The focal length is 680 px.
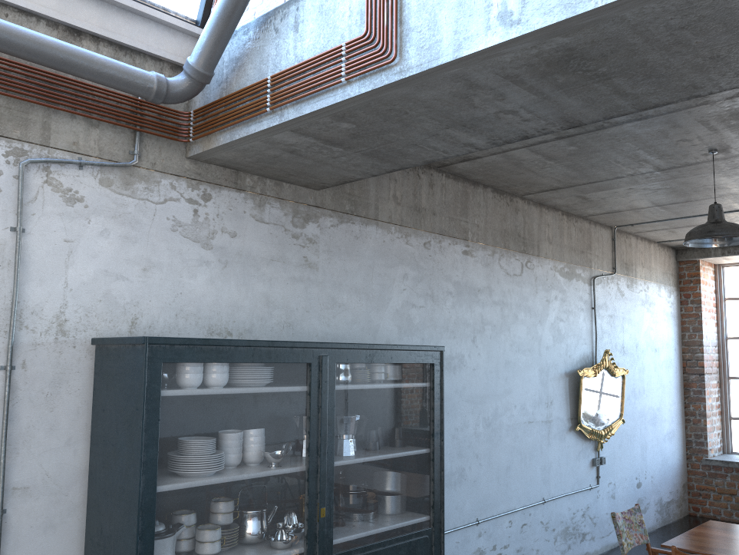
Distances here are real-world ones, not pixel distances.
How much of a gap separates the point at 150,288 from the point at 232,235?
681mm

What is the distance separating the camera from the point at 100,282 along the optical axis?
378 centimetres

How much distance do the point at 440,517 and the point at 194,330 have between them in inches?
86.3

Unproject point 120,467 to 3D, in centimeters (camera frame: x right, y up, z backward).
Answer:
(-123, -94, -336)

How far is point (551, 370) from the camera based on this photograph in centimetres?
726

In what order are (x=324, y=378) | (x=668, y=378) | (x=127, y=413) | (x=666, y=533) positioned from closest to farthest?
(x=127, y=413)
(x=324, y=378)
(x=666, y=533)
(x=668, y=378)

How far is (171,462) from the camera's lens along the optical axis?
3391 millimetres

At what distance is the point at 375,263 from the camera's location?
540 cm

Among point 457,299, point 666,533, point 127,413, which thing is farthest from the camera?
point 666,533

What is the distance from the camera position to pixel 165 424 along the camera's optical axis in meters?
3.38

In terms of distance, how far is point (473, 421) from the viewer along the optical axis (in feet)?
20.3

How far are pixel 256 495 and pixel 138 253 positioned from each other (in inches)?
60.4

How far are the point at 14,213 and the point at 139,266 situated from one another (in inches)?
28.3

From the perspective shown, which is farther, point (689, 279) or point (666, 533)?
point (689, 279)

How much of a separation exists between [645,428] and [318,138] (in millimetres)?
6999

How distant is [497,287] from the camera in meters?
6.64

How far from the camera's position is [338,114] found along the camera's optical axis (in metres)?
3.45

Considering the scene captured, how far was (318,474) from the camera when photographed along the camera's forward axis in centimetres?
404

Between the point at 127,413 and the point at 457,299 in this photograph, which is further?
the point at 457,299

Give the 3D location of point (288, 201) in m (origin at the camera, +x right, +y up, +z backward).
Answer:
(-0.57, 0.54, -4.81)

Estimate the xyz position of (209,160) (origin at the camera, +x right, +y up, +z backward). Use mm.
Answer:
(-1002, 732, -4289)

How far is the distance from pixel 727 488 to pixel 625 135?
6660mm

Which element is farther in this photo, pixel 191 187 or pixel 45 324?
pixel 191 187
